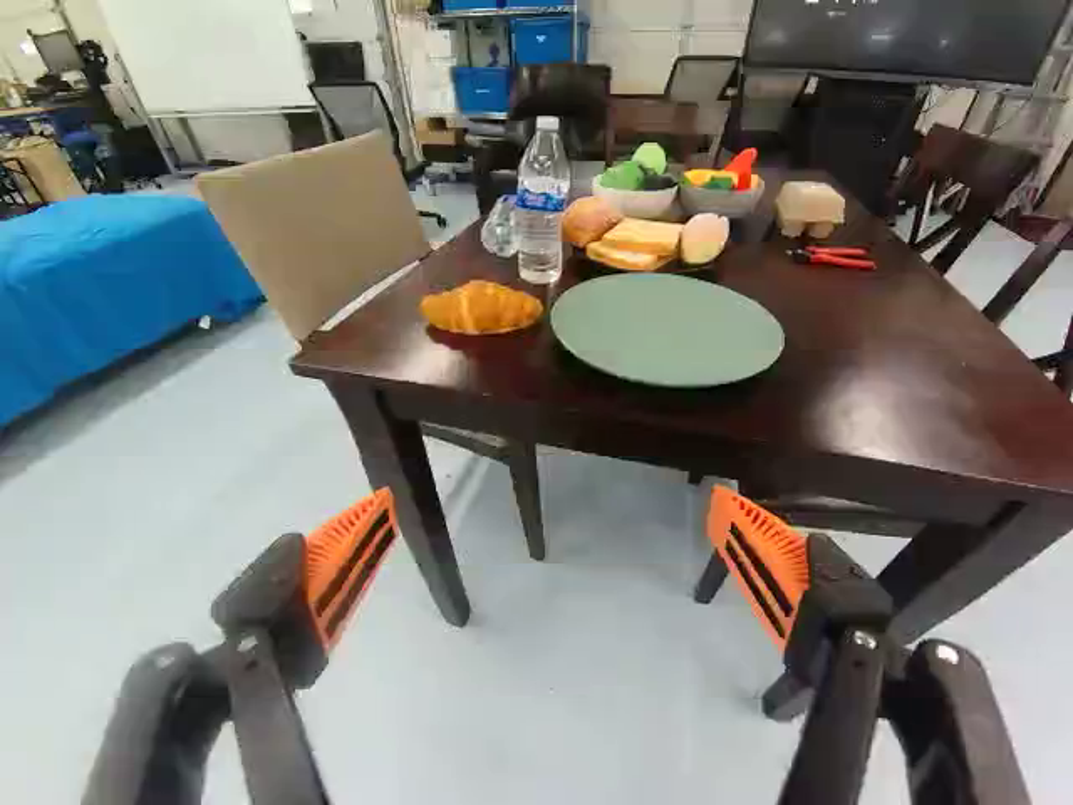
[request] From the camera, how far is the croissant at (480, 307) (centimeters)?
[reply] ~44.7 cm
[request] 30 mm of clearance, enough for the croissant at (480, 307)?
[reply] no
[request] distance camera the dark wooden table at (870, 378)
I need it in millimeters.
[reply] ~395 mm
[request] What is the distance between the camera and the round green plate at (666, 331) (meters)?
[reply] ~0.459 m
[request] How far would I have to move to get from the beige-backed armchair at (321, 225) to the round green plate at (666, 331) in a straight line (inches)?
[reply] ~26.5 in
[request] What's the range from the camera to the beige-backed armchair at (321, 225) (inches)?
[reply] ~28.9 in
